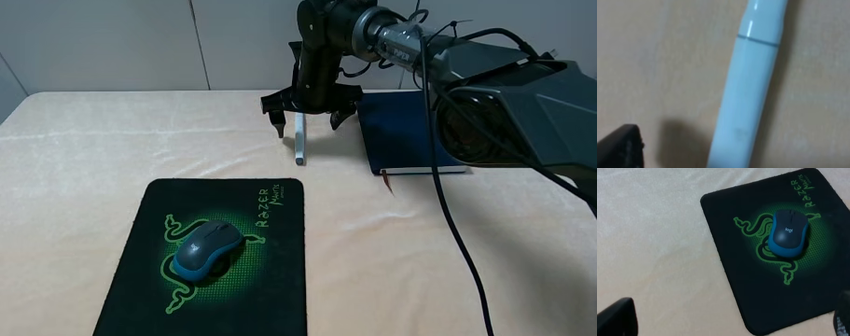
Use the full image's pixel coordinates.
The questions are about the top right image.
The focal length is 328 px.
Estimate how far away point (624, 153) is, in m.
0.104
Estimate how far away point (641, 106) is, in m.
0.129
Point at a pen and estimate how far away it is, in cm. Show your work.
Location: (750, 73)
Edges: (731, 60), (773, 71)
Apparent size = √((773 − 731)² + (71 − 60)²) = 43 px
Physical size ≈ 1.5 cm
Depth = focal length × physical size ÷ apparent size = 328 × 1.5 ÷ 43 = 11.4 cm
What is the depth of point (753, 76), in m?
0.112
